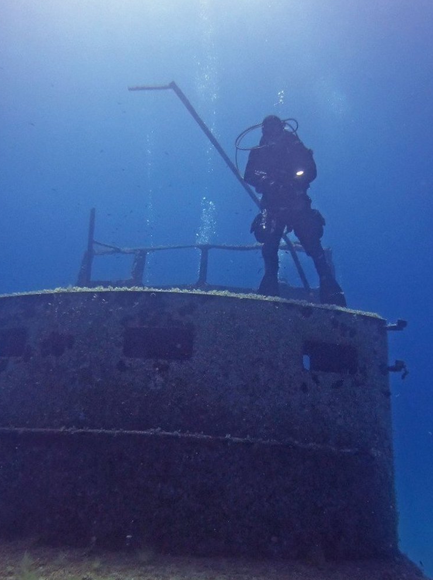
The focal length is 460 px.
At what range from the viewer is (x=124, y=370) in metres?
5.70

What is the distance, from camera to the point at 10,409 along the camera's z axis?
593 cm

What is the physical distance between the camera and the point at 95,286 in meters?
10.5

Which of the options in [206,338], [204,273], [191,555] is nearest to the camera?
[191,555]

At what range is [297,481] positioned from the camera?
5160 millimetres

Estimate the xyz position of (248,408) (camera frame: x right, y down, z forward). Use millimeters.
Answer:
(388, 1441, 5423)

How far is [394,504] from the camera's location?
5870mm

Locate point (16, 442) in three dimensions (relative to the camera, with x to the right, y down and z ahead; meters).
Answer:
(-2.47, 1.90, 5.60)

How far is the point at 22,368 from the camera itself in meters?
6.11

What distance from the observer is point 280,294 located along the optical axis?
31.0 feet

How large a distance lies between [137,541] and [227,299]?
3059mm

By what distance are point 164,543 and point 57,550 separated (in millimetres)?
1177

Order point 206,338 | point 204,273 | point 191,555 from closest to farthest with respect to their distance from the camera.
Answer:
point 191,555, point 206,338, point 204,273

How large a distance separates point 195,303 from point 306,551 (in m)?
3.24

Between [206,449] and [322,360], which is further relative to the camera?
[322,360]

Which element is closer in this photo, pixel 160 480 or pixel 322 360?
pixel 160 480

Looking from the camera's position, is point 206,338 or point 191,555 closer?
point 191,555

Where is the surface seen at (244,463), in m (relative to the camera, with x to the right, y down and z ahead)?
(0.32, 2.03, 5.15)

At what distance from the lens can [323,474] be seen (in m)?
5.26

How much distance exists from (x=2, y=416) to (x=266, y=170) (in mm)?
6723

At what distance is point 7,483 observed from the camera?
18.0 feet

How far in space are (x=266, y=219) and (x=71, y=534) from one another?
6523mm

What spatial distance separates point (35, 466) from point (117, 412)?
1178 mm
